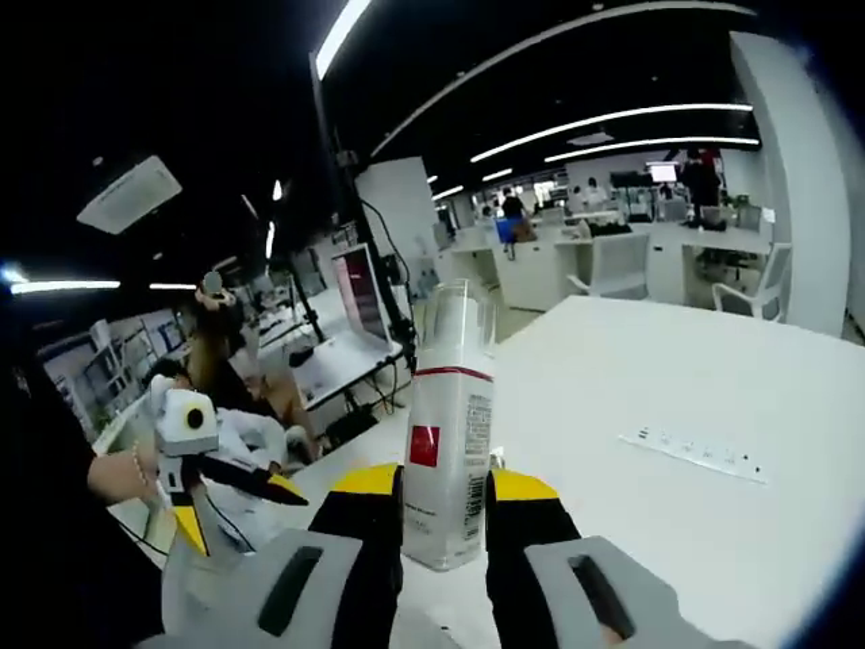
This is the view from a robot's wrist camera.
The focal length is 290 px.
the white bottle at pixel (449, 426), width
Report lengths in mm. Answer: About 31 millimetres.
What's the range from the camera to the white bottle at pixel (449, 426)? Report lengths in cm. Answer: Its depth is about 9.7 centimetres.
